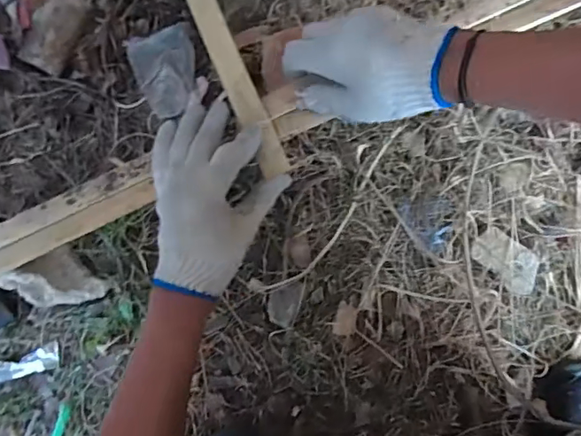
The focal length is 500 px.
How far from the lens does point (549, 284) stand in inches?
19.75

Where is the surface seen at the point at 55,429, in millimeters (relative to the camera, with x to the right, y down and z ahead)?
(-247, 222, 530)

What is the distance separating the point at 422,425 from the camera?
1.644 feet

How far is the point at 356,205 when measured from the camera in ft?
1.672

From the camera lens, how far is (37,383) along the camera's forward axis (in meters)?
0.545

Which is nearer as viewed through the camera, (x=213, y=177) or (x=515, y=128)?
(x=213, y=177)

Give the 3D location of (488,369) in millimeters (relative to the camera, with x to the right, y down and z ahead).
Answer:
(197, 150, 497)

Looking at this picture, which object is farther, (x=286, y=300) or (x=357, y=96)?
(x=286, y=300)

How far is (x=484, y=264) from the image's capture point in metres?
0.502

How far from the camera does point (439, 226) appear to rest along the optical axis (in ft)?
1.677

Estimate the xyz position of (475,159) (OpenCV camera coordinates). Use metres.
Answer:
(0.182, -0.057, 0.495)

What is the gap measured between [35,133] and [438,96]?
0.430 metres

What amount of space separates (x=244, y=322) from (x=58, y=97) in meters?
0.327

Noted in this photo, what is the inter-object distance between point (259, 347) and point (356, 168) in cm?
21.1

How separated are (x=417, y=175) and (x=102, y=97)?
356 millimetres

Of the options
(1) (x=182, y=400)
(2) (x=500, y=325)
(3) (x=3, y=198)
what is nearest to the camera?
(1) (x=182, y=400)

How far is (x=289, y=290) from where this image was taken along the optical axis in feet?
1.698

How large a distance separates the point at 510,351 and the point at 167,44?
0.465 m

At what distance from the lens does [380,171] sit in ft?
1.701

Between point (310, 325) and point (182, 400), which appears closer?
point (182, 400)

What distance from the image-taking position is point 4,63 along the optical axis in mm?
571

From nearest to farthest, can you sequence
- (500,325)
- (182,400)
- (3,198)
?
(182,400), (500,325), (3,198)

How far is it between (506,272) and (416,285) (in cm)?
8.8
